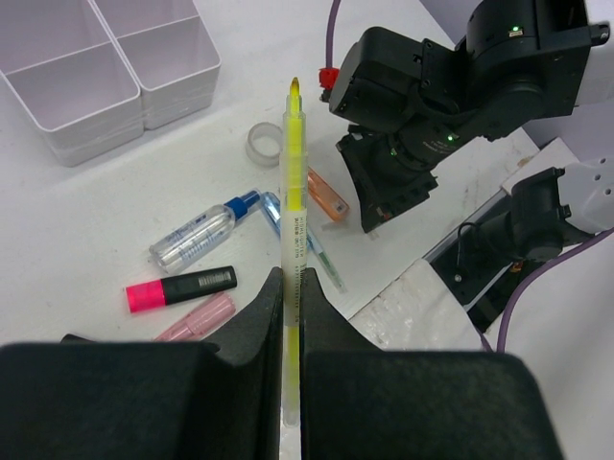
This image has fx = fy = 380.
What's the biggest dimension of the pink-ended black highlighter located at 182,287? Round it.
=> Approx. 10 cm.
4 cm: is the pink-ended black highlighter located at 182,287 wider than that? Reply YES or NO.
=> NO.
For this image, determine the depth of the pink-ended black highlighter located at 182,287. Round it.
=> Approx. 37 cm.
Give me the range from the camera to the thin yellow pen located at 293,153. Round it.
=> Approx. 13 cm.
